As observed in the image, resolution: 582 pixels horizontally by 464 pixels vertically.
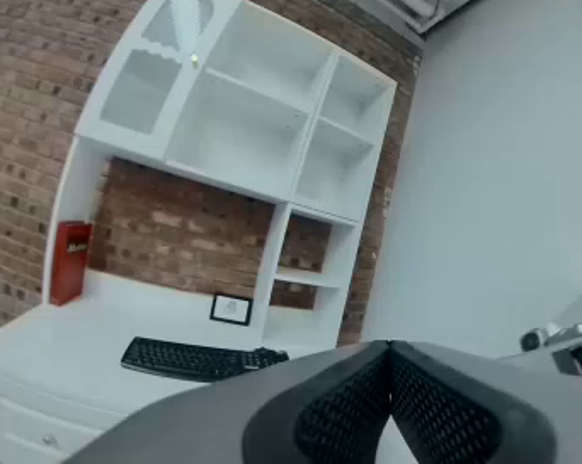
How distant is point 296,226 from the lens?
4.002ft

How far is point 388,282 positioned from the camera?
120.4 cm

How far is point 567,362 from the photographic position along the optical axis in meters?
0.091

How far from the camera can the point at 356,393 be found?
0.273 feet

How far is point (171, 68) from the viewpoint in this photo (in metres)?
0.753

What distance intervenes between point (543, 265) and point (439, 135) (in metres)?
0.819

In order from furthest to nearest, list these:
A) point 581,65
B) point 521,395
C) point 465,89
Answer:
point 465,89, point 581,65, point 521,395

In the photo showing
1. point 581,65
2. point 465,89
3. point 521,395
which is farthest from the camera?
point 465,89

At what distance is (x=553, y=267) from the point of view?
46.8 cm

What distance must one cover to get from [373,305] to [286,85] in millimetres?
1157

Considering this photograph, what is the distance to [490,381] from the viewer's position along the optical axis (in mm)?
58

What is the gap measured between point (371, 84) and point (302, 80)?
1.046 feet

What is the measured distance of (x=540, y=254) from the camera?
517mm

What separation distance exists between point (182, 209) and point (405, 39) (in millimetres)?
1648

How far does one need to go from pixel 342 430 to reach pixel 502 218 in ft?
2.994

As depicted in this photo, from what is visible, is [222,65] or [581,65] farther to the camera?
[222,65]

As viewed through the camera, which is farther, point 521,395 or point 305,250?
point 305,250

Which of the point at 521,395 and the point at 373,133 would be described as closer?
the point at 521,395

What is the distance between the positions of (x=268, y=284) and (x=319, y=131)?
0.621 metres

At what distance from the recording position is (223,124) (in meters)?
1.041

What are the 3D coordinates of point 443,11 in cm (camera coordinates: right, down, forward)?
(74.6, -126.6, 96.9)

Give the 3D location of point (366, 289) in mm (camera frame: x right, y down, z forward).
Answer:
(397, 322, 1346)

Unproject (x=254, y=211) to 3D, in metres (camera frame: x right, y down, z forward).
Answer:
(-0.161, -0.088, 1.172)
